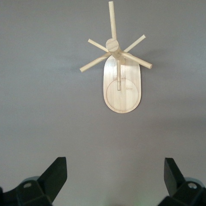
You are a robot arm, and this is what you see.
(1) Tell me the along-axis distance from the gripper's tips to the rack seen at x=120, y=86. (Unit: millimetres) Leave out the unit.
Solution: 290
